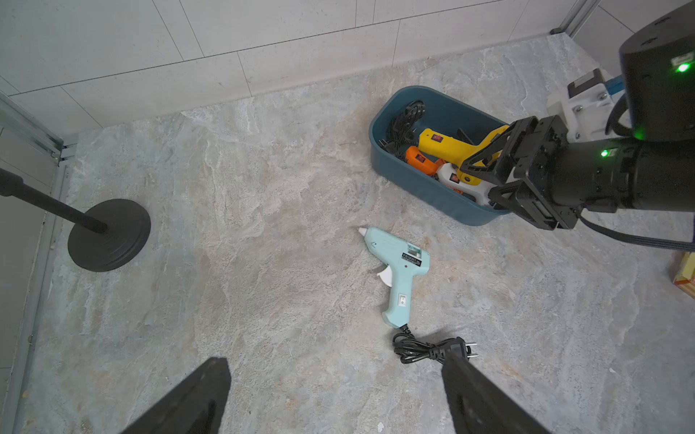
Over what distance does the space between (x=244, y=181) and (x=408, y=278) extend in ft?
0.994

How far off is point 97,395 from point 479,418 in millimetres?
427

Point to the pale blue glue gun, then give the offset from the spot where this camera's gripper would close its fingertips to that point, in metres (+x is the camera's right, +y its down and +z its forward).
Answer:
(400,263), offset (0.086, -0.003, 0.240)

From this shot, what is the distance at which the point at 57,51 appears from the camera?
37.5cm

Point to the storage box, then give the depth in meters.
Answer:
(421, 195), 0.387 meters

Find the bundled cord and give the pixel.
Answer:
(428, 349)

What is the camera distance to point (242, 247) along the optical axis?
1.211 ft

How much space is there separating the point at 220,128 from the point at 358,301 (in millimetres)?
393

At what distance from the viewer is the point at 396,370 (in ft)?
0.997

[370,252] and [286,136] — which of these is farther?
[286,136]

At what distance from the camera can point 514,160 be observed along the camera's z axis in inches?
10.12

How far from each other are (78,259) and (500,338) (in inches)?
23.44

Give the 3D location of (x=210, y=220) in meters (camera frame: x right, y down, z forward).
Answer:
(-0.203, -0.011, 0.388)

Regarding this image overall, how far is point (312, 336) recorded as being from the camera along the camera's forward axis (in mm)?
320

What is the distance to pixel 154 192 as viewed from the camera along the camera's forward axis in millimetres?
408

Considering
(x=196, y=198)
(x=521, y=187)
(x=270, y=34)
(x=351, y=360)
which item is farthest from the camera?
(x=270, y=34)

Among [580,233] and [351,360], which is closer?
[351,360]

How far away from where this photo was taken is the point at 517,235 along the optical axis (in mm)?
373

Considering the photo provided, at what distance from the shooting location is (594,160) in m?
0.212

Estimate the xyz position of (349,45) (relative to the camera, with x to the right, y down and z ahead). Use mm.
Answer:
(25, -346, 494)
